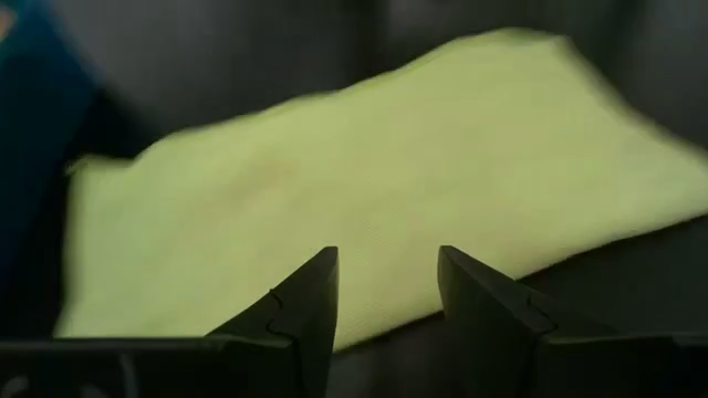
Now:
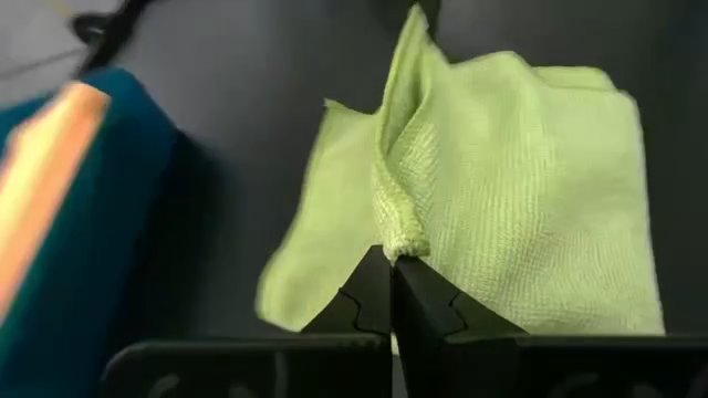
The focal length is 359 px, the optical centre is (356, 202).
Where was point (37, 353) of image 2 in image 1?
out of view
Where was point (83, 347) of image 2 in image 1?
out of view
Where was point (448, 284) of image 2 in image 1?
on the gripper
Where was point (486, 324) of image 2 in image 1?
on the gripper
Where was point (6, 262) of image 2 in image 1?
out of view
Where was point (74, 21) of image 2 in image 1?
out of view
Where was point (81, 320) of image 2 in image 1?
out of view
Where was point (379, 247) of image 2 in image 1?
on the gripper
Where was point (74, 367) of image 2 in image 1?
out of view
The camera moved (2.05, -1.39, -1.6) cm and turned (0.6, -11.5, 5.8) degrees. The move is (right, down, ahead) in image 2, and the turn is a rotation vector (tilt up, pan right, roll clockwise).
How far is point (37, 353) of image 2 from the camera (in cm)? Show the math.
Same point in image 1: out of view, so can't triangulate
Depth by eye ≈ 20.9 cm
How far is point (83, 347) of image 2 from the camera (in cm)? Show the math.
Same point in image 1: out of view, so can't triangulate
Depth by eye ≈ 23.6 cm
